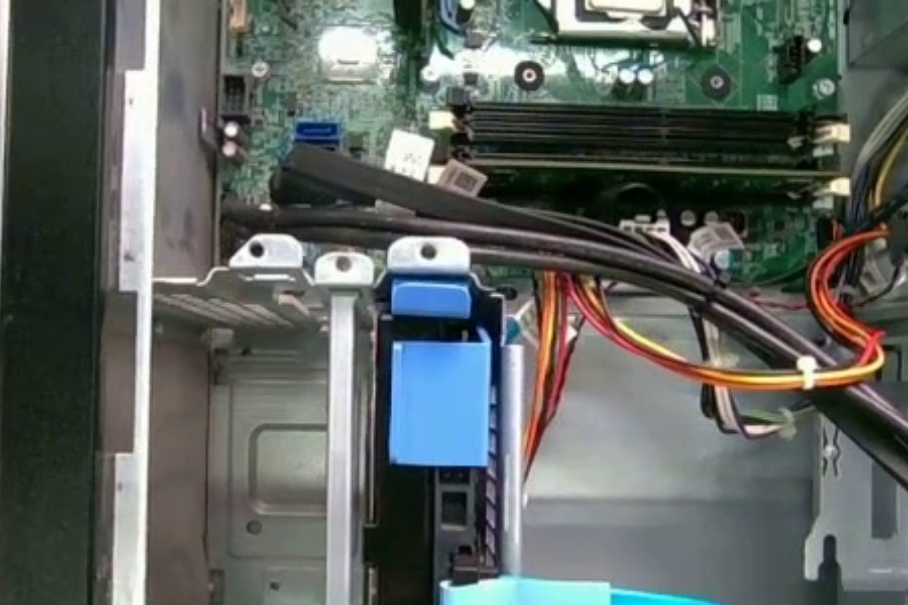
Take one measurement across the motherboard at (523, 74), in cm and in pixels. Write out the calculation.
True size ≈ 24.4 cm
Edges: (224, 74), (838, 74)
Size in the image = 838 - 224 = 614 px
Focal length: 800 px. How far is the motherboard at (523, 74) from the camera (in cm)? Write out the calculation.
Distance = focal length × true size / size in the image = 800 × 24.4 / 614 = 31.8 cm
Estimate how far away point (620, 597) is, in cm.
16.2
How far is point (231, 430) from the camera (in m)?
0.320
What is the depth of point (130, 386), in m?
0.158
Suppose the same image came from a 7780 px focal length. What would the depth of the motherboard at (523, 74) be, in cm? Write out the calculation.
Distance = focal length × true size / size in the image = 7780 × 24.4 / 614 = 309.2 cm
